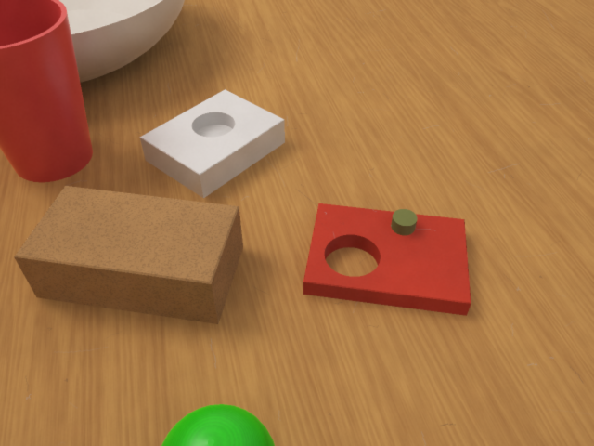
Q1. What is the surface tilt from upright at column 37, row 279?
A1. About 0°

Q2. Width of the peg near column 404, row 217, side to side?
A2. About 1.4 centimetres

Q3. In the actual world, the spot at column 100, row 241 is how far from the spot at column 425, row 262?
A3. About 17.3 centimetres

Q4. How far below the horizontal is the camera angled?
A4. About 45°

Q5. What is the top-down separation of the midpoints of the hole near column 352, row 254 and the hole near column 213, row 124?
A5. About 14.3 centimetres

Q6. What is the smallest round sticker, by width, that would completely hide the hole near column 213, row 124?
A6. About 3.0 centimetres

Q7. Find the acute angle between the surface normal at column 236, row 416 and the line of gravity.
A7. About 39°

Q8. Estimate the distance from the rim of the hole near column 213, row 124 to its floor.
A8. About 1.1 centimetres

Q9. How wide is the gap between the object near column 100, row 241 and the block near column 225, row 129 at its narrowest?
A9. About 3.8 centimetres

